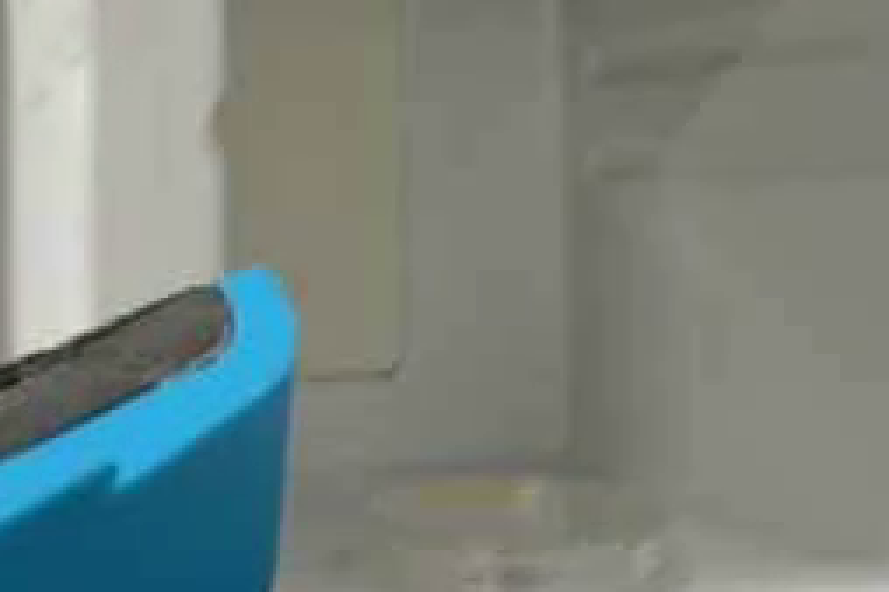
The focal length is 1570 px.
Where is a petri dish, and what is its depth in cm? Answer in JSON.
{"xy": [467, 541], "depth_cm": 50.1}
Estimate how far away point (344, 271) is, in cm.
64.2
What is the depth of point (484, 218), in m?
0.656
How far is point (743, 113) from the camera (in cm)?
58.3
